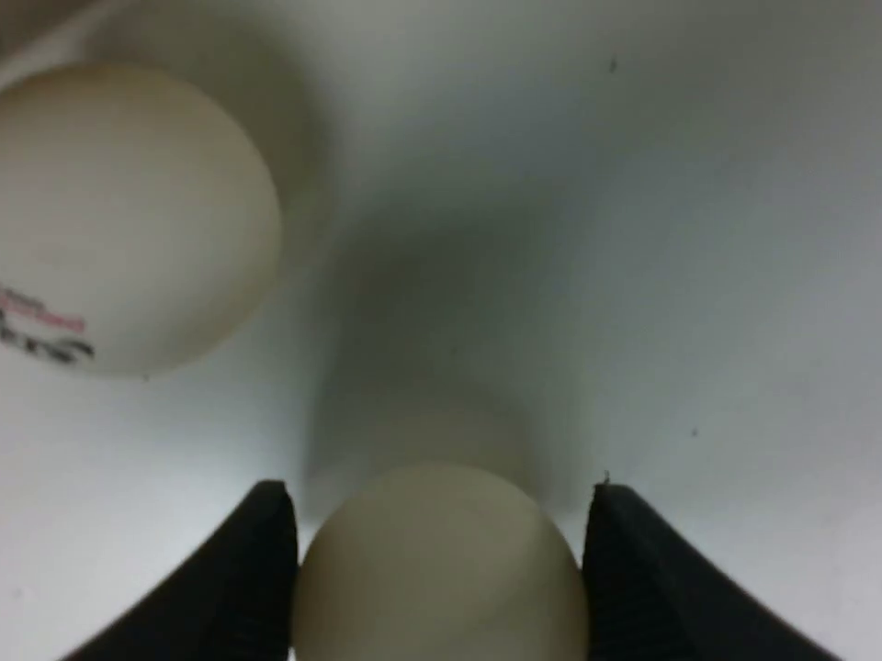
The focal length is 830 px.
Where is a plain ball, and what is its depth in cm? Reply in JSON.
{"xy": [442, 581], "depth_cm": 9.7}
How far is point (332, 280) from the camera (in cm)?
12.4
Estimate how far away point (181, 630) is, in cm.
7.8
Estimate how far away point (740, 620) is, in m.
0.081
